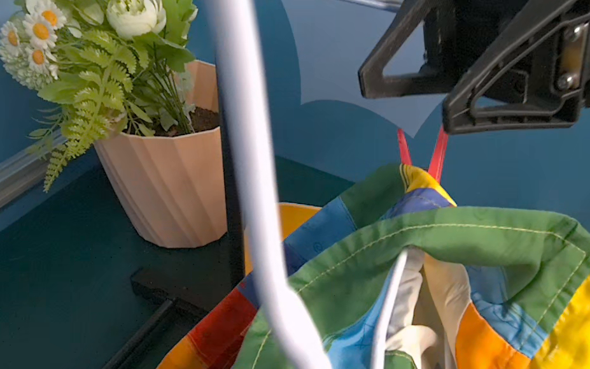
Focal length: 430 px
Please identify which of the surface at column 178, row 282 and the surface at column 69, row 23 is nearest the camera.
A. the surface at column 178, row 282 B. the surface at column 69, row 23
B
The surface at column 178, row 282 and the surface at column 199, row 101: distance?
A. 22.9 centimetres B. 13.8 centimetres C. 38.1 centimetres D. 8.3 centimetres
A
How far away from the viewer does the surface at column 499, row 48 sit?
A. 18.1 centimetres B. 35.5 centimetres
A
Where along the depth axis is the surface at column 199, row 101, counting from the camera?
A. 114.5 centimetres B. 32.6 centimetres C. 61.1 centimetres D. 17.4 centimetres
C
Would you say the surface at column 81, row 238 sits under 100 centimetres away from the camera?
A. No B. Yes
B
